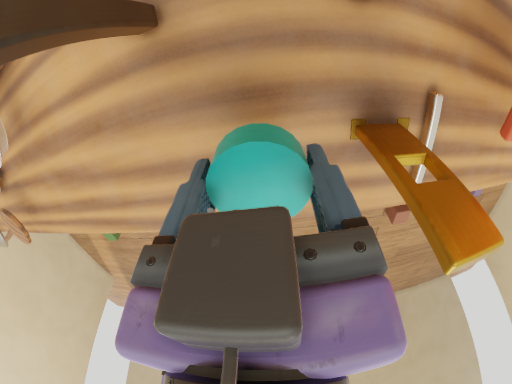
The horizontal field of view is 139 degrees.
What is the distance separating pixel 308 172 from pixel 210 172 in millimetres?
60

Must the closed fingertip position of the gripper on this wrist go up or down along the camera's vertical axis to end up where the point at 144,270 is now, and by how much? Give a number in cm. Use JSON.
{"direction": "down", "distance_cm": 5.0}

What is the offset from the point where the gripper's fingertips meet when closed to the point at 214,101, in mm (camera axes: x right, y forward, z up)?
(-40, 20, 63)

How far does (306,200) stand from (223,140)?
0.225 ft

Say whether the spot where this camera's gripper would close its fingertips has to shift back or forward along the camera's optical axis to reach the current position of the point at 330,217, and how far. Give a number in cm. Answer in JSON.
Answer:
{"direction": "back", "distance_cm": 6.6}

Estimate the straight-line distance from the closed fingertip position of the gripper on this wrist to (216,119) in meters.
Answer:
0.071

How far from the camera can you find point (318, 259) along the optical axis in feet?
0.212

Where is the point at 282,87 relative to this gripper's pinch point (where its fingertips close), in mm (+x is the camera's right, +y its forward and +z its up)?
(20, 11, 72)

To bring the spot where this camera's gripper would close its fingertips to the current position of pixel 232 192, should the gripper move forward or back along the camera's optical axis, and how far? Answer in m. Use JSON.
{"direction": "back", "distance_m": 0.020}

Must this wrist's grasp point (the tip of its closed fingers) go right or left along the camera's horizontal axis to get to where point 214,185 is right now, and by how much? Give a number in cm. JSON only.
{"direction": "left", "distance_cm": 2.9}

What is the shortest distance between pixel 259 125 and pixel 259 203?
52 mm

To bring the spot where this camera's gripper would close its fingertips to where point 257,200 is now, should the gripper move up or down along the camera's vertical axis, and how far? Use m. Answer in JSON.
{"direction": "down", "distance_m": 0.025}

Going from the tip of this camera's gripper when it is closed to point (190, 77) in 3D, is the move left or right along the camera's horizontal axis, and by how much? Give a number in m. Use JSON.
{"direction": "left", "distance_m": 0.060}

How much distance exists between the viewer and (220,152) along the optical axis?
12.1 cm

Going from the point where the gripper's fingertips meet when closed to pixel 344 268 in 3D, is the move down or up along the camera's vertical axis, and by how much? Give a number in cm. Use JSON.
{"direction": "down", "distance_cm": 4.4}

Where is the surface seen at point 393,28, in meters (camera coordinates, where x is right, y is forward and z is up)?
(0.123, 0.120, 0.146)

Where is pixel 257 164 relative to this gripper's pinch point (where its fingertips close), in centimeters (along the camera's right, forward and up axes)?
(-0.2, -3.4, -0.3)

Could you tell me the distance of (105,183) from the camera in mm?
240

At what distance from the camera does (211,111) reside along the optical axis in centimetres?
18.3

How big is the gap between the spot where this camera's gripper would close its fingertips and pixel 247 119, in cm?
5.8
